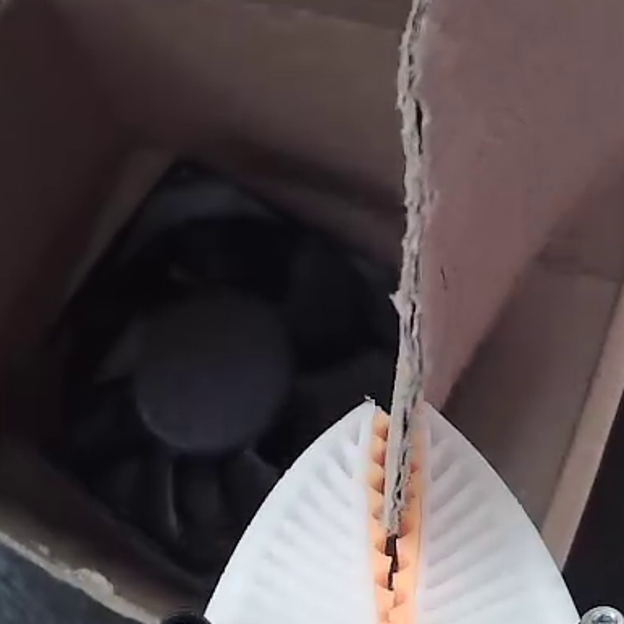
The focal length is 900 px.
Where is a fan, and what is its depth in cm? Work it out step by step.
Location: (212, 380)
Edges: (110, 506), (317, 233)
Apparent size = √((317 − 110)² + (506 − 233)²) = 343 px
Actual size ≈ 9.9 cm
Depth = focal length × actual size / apparent size = 900 × 9.9 / 343 = 26.0 cm
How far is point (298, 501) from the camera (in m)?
0.124
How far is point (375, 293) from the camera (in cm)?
24.8
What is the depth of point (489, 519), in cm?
11.9
